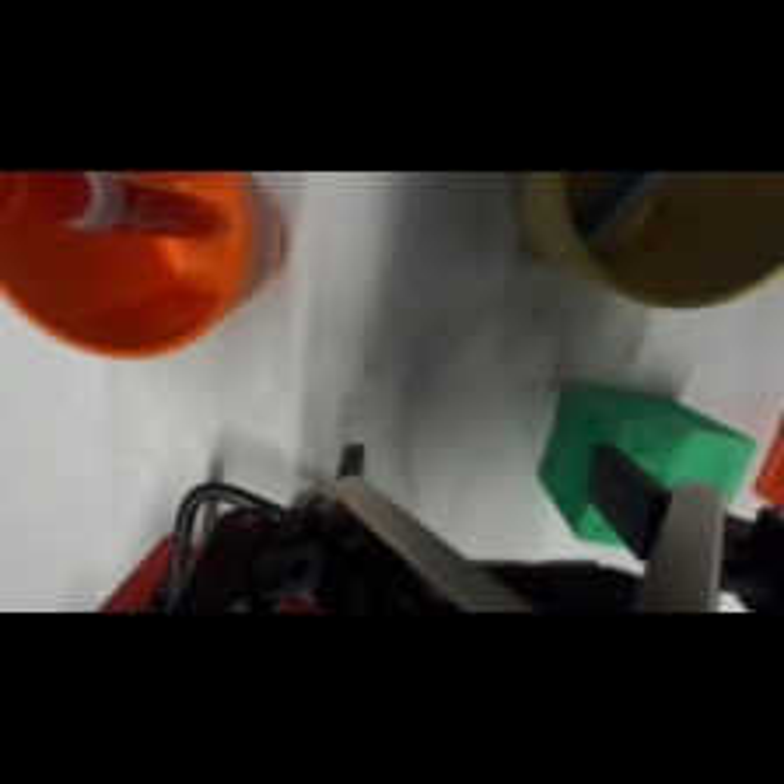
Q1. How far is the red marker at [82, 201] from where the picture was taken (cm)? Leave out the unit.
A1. 10.5

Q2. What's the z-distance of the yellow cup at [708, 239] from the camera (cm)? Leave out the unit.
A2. 14.5

